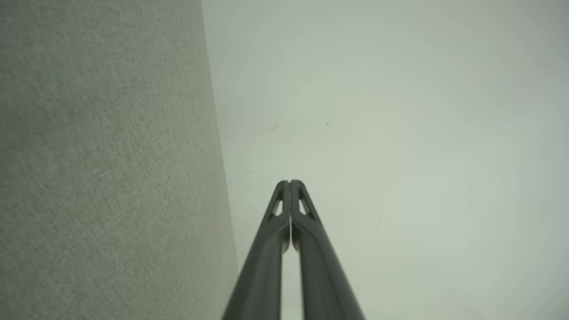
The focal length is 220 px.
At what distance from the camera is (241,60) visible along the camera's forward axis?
53.6 cm

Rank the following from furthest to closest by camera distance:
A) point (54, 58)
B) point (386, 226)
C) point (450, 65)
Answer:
1. point (386, 226)
2. point (450, 65)
3. point (54, 58)

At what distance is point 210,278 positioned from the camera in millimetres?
288

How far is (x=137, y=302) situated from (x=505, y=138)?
825 mm

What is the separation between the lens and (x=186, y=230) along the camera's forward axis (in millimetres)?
226

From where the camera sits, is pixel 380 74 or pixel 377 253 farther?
pixel 377 253

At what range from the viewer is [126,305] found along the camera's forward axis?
147mm

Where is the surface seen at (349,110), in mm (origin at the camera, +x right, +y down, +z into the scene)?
(171, -111, 569)

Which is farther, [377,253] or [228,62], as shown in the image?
[377,253]

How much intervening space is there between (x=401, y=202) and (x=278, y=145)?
42.0 centimetres

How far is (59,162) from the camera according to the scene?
108mm

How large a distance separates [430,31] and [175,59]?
1.783 feet

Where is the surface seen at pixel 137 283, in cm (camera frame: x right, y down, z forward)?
(-11.0, 9.7, 15.7)

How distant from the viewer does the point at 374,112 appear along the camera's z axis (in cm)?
56.6

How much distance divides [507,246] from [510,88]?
0.55 meters

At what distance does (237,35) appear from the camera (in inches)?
20.13

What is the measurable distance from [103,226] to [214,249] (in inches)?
7.69

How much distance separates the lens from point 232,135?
61.9 cm

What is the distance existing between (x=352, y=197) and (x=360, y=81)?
1.135ft

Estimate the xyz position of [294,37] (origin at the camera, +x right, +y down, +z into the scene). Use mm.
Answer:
(24, -272, 504)

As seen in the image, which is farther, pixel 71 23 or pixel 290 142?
pixel 290 142

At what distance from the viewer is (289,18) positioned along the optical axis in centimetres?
48.8

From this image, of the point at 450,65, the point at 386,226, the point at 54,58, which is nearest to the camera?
the point at 54,58
